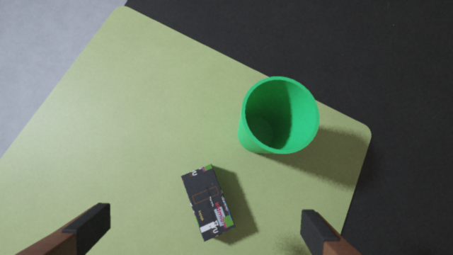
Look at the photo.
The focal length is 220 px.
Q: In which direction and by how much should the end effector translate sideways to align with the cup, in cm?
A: 6.9 to the right
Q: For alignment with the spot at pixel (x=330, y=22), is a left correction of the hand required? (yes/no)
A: No
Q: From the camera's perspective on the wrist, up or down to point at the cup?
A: up
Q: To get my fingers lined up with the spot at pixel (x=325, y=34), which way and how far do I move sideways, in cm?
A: 15.5 to the right
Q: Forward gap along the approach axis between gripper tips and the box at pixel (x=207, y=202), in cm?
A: 9.6
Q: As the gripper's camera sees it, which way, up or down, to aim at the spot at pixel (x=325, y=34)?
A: up
